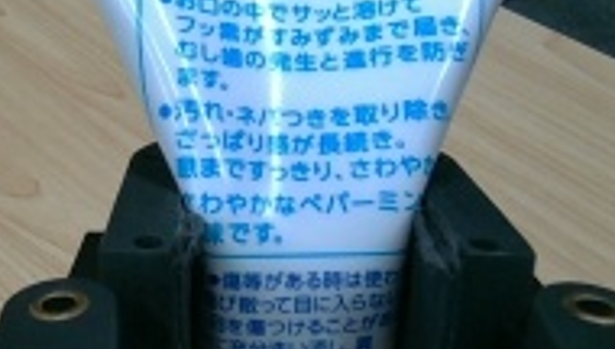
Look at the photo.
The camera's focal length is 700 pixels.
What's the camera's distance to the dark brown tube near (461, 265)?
Can't see any dark brown tube.
